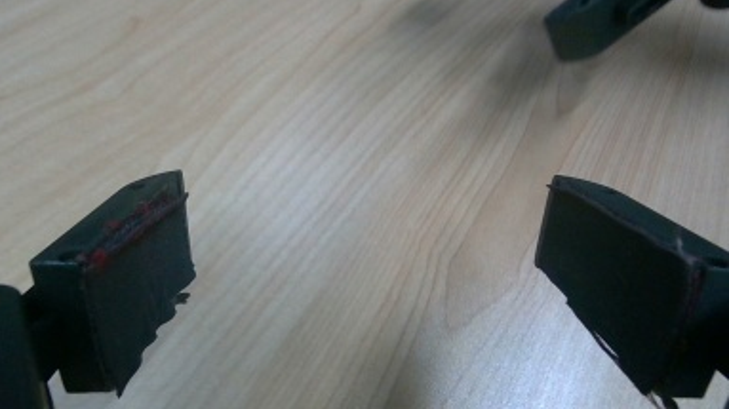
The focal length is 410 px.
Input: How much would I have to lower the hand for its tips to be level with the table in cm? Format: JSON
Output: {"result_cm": 4}
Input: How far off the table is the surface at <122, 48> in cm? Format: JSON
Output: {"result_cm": 0}
